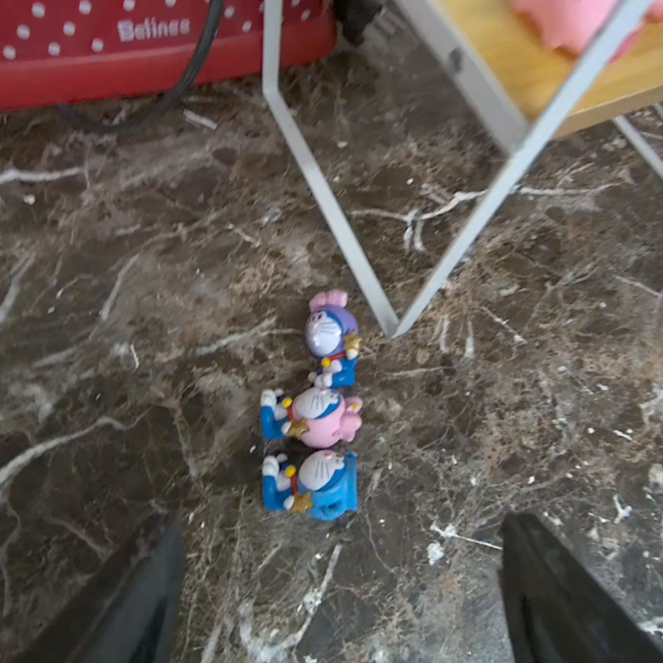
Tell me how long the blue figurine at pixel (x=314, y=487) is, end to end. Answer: 4 centimetres.
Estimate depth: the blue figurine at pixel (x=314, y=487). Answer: 21 centimetres.
